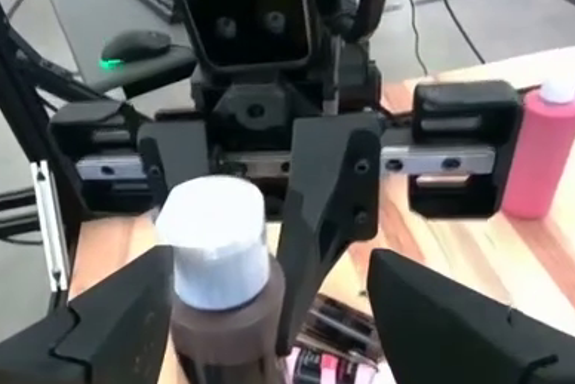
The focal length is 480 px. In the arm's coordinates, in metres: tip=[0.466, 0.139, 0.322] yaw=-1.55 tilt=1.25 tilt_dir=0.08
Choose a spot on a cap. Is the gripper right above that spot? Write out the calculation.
Cap: pixel (212, 218)
Where the gripper would land: (276, 282)
Offset right in the picture ≈ -0.012 m
Offset up in the picture ≈ 0.008 m
Picture right, in the arm's axes = (cos(yaw), sin(yaw)) = (cos(-1.55), sin(-1.55)) = (0.021, -1.000)
Picture up, in the arm's axes = (-sin(yaw), cos(yaw)) = (1.000, 0.021)
Move = offset right · picture right + offset up · picture up = -0.012 · (0.021, -1.000) + 0.008 · (1.000, 0.021) = (0.008, 0.012) m
Target = tip + move = (0.466, 0.139) + (0.008, 0.012) = (0.474, 0.151) m
Distance to move = √(0.008² + 0.012²) = 0.014 m
Lined up (within 0.02 m)? 0.014 < 0.02, so yes
